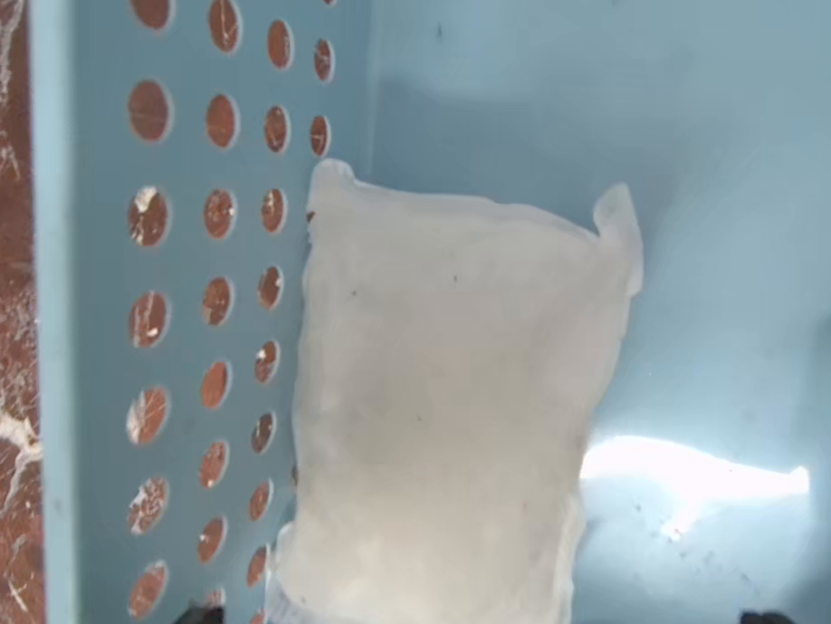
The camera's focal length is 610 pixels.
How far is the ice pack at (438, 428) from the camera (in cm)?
13.5
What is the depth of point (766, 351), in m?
0.141
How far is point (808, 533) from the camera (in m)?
0.145
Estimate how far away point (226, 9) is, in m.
0.107
